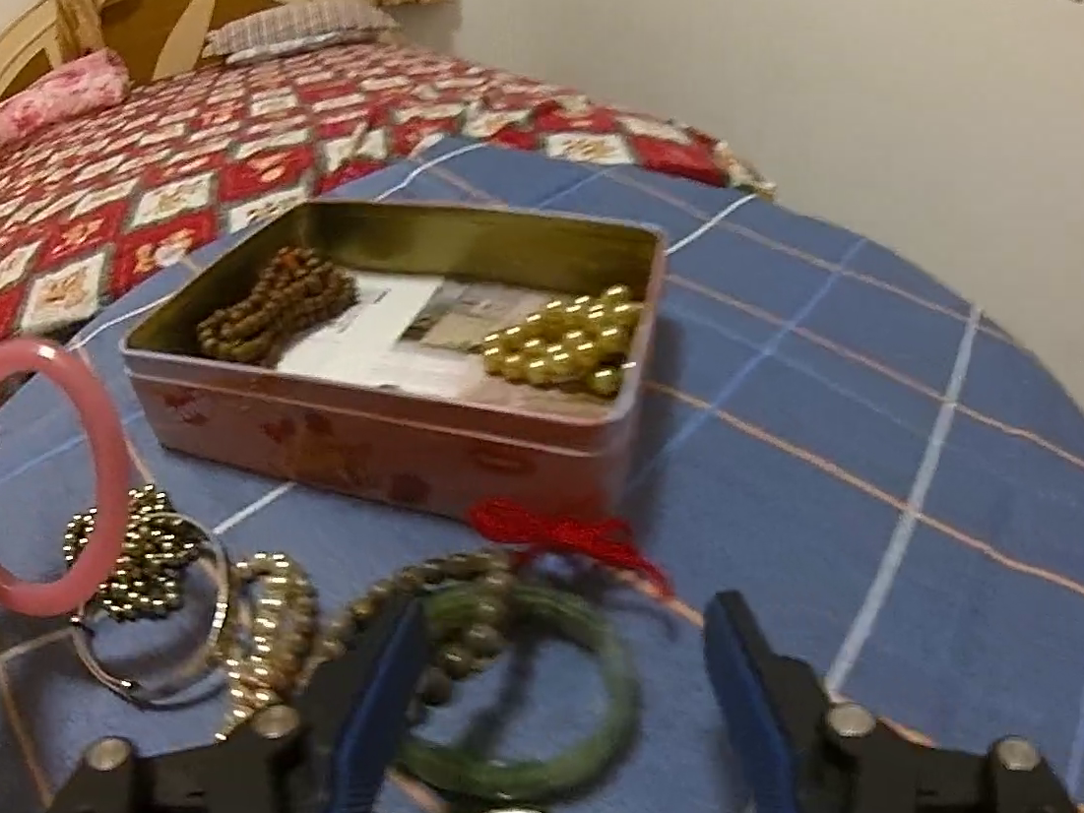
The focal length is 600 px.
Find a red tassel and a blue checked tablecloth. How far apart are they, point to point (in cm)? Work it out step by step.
Red tassel: pixel (568, 533), depth ≈ 16.9 cm
Blue checked tablecloth: pixel (923, 469), depth ≈ 22.0 cm
Difference in the image plane ≈ 15.1 cm
Depth difference = 22.0 − 16.9 = 5.1 cm
Distance = √(difference in the image plane² + depth difference²) = √(15.1² + 5.1²) = 15.9 cm
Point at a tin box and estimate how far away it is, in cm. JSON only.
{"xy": [381, 440], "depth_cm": 18.1}
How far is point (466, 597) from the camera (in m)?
0.151
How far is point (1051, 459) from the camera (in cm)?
21.9
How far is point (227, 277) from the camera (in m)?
0.250
